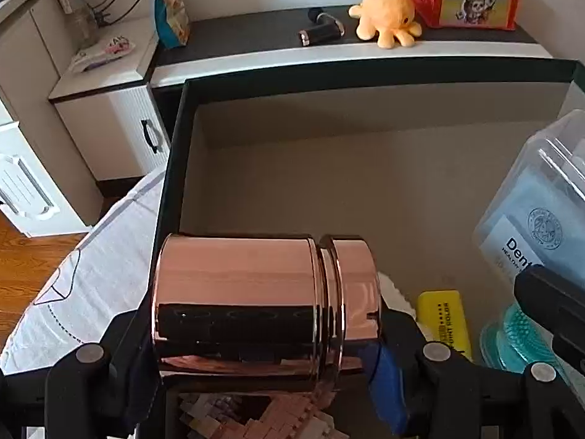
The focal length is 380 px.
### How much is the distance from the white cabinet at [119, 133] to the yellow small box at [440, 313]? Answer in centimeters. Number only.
101.1

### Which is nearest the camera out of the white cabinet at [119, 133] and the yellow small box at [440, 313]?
yellow small box

